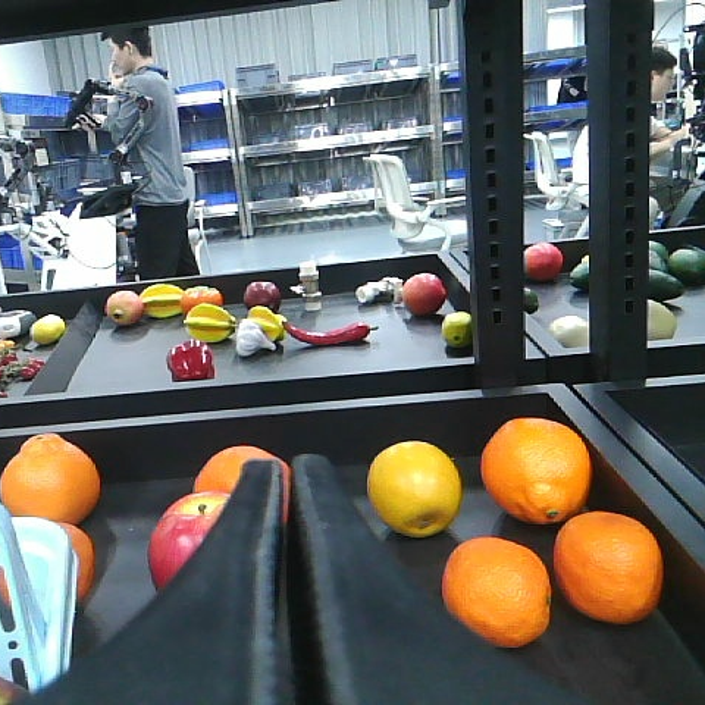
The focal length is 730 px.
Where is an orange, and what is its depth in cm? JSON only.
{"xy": [608, 557], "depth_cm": 52.0}
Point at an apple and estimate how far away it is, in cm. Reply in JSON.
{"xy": [422, 293], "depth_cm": 129.9}
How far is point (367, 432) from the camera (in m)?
0.818
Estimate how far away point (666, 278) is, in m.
1.228
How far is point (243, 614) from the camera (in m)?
0.075
